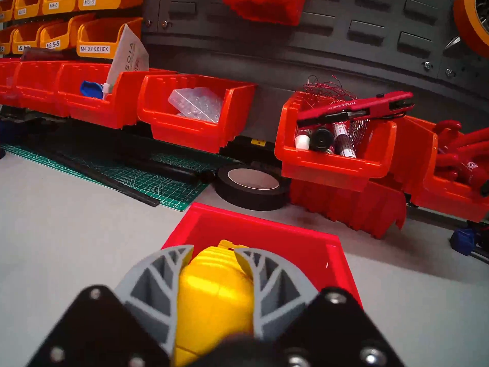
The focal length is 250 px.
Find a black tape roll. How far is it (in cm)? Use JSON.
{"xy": [247, 187], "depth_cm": 34.5}
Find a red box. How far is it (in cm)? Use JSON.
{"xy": [190, 132], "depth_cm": 25.8}
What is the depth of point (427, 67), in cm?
30.2
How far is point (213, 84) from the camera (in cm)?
38.1
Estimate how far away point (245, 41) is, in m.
0.380
